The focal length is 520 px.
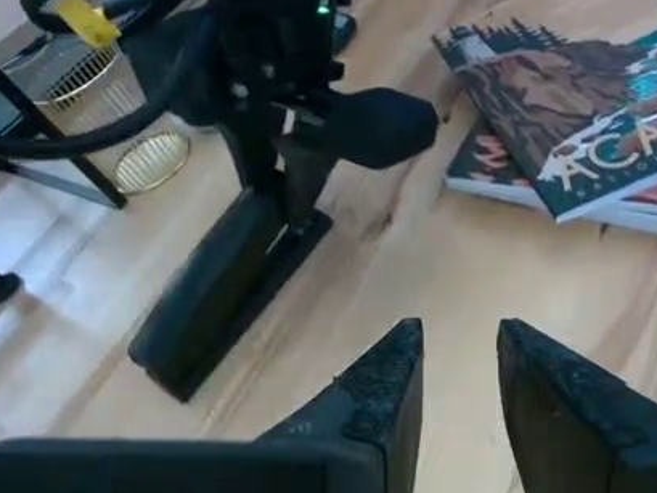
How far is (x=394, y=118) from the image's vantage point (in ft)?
0.886

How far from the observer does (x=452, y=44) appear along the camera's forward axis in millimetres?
406

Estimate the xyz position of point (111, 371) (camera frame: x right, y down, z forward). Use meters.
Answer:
(-0.145, 0.085, 0.372)

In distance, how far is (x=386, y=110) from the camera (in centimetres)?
27.5

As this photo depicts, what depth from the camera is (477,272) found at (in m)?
0.317

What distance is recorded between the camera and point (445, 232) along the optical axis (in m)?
0.344

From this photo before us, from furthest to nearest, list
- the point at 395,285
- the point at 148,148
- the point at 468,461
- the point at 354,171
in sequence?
the point at 148,148, the point at 354,171, the point at 395,285, the point at 468,461

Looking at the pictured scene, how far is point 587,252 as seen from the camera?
0.975 feet

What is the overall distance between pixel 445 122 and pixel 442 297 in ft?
0.528

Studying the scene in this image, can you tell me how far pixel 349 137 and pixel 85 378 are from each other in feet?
0.820

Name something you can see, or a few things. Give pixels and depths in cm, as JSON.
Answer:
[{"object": "top book", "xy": [635, 97], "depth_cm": 30.5}]

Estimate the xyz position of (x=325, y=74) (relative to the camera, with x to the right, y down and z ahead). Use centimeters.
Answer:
(-0.1, -9.5, 29.1)

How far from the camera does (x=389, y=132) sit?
26.5 centimetres

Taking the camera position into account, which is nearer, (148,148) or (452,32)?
(452,32)

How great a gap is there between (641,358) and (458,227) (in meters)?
0.139

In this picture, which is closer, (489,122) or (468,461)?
(468,461)

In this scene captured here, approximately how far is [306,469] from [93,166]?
458mm

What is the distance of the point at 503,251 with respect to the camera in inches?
12.56
